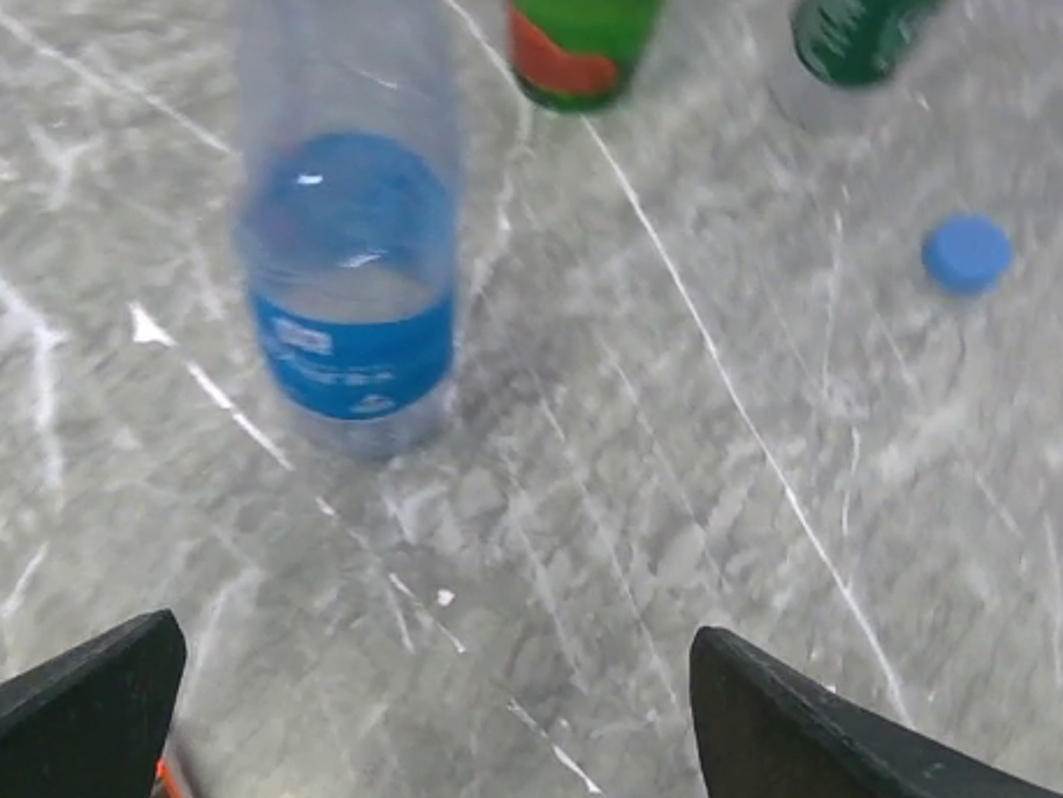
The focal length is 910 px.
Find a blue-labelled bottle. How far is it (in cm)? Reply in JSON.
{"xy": [344, 226], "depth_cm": 21.5}
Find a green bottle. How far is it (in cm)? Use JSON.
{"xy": [581, 26], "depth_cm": 36.1}
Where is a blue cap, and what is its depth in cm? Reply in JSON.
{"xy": [969, 249], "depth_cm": 38.0}
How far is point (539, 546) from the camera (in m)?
0.339
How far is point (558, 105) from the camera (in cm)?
40.3
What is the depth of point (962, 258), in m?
0.379
